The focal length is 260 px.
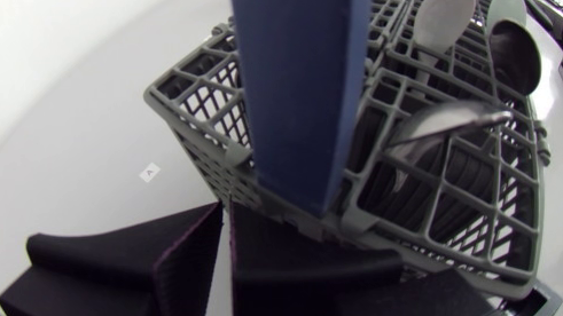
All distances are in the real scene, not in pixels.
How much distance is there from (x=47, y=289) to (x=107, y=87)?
1.230 ft

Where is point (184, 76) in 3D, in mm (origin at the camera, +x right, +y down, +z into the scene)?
(-43, -36, 105)

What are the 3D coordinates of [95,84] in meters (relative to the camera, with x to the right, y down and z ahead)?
(-0.291, -0.115, 0.322)

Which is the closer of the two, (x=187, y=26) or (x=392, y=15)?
(x=392, y=15)

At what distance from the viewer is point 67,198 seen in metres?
0.20

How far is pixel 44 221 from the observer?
7.31 inches

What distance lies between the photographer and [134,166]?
22.1 cm

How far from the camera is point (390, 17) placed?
10.4cm

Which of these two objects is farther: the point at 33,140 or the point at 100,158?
the point at 33,140

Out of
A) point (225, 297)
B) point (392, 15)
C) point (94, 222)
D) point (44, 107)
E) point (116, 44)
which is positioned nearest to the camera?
point (392, 15)

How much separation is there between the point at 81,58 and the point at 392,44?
0.57 metres

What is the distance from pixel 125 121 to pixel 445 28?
306 mm

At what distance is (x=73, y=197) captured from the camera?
0.20 metres

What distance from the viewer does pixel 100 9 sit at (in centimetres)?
37.5

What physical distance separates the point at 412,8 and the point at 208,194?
190mm

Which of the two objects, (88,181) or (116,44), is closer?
(88,181)

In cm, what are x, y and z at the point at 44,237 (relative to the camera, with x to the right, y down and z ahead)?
(-4.7, 1.8, 3.5)

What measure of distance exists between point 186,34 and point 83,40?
0.25 meters

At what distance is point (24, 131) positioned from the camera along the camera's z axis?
0.28 m

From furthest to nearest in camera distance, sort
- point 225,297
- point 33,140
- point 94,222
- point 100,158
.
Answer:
point 33,140 > point 100,158 > point 94,222 > point 225,297

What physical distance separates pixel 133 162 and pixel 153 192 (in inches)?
1.90

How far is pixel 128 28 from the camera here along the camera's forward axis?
0.44m

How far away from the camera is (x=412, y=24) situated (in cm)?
10.4
